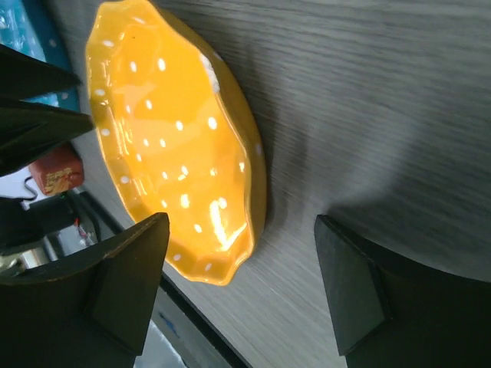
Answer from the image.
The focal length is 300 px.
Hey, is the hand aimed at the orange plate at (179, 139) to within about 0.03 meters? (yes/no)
No.
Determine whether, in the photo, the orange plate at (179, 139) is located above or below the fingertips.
Above.
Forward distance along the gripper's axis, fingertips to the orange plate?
0.070 meters.
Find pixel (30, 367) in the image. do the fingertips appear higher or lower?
Higher.
